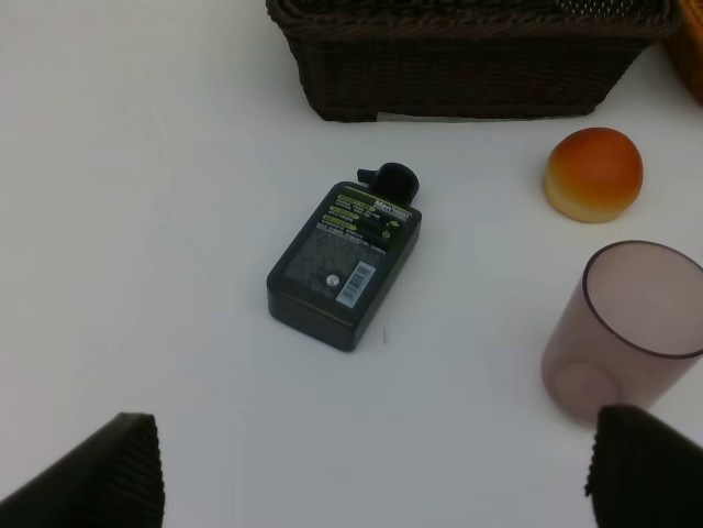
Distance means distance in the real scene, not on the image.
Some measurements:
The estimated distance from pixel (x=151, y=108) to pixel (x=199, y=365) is 232 mm.
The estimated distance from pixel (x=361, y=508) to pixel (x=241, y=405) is 90 mm.
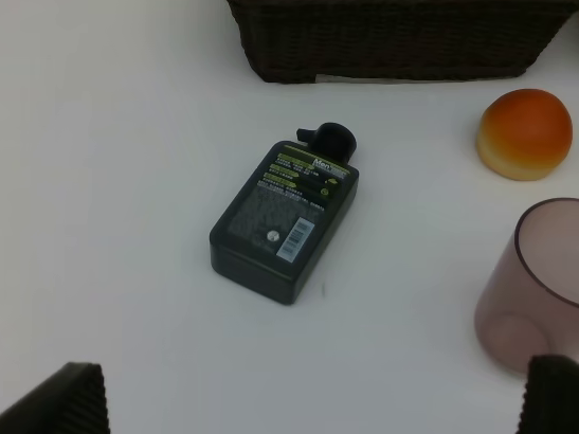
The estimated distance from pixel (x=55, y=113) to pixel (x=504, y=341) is 361 mm.
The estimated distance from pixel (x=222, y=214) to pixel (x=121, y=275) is 78 mm.
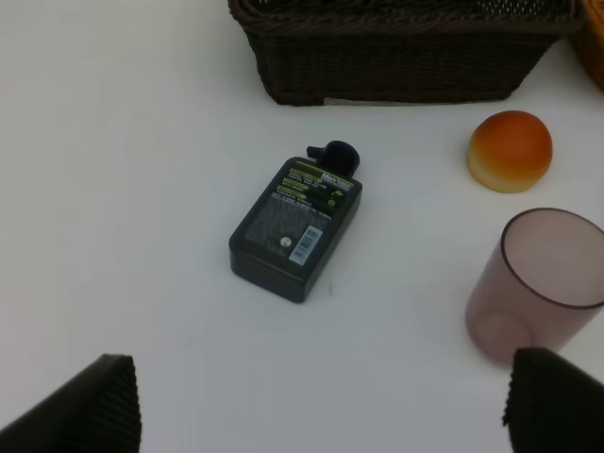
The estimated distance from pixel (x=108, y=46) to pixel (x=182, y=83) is 90 mm.
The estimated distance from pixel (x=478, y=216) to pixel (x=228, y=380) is 239 mm.
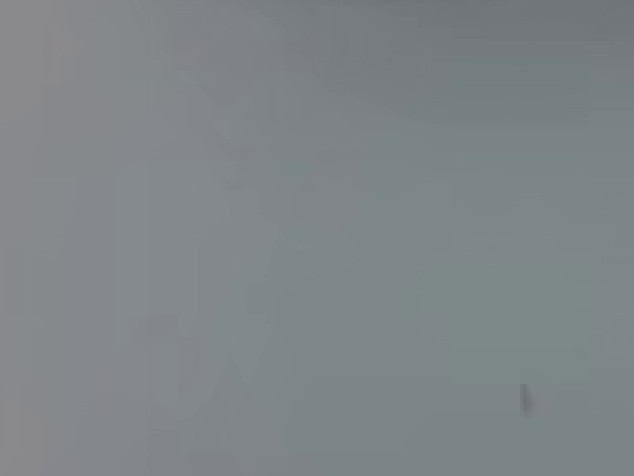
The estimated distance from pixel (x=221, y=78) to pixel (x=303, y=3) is 49 mm.
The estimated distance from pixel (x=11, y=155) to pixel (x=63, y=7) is 75 mm.
